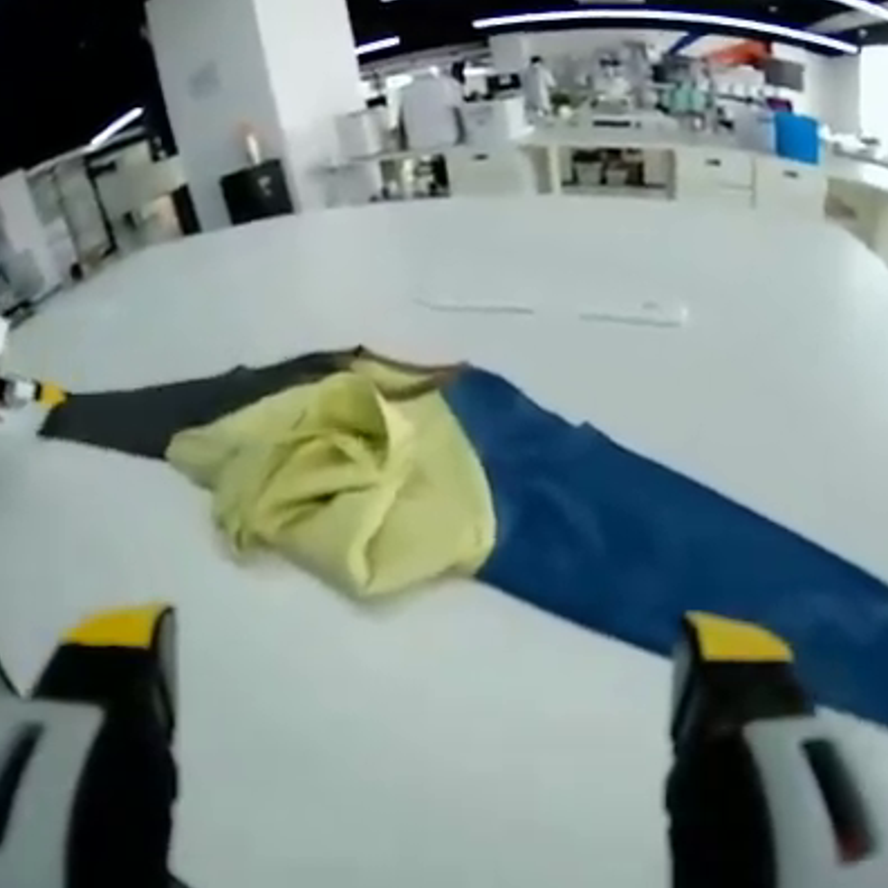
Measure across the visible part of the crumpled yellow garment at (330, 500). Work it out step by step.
Actual size ≈ 18.7 cm
Edge pixels: (230, 544), (470, 441)
Size in the image = sqrt((470 - 230)^2 + (544 - 441)^2) = 261 px
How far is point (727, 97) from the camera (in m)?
4.191
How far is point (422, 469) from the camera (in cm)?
33.2
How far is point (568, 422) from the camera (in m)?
0.349
